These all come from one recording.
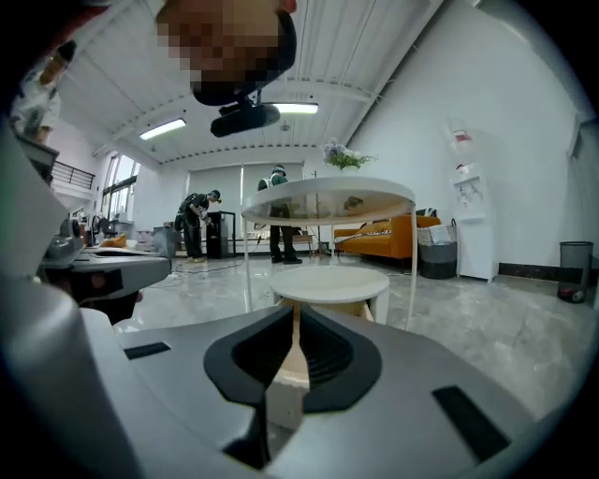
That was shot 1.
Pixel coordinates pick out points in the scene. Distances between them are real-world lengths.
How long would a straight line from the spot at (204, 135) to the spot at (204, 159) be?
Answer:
Roughly 0.90 metres in a straight line.
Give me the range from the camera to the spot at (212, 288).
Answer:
Its depth is about 0.95 metres.
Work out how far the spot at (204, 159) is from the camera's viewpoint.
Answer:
Looks like 3.22 metres.
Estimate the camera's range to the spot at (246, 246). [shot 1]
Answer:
The camera is 0.47 metres from the spot at (246, 246).
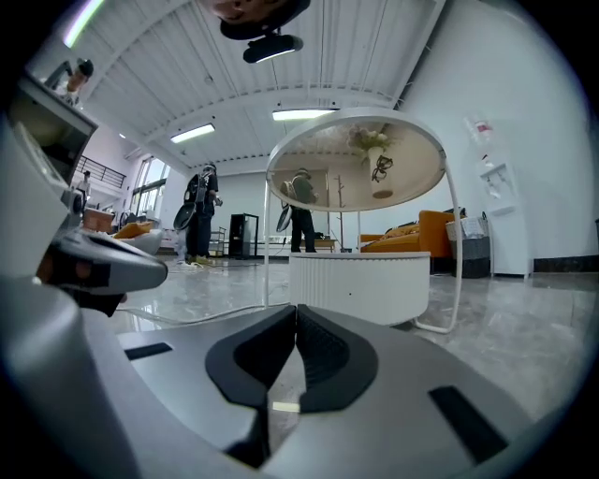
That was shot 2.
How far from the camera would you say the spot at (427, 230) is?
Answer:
Roughly 0.92 metres from the viewpoint.
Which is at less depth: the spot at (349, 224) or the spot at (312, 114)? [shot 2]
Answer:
The spot at (312, 114).
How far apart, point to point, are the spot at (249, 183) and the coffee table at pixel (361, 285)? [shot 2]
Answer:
~4.21 metres
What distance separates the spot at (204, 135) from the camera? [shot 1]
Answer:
2.48 metres from the camera.
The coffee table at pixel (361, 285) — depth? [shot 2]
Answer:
Roughly 0.24 metres from the viewpoint.
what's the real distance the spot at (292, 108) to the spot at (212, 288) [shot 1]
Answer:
2.69 metres or so.
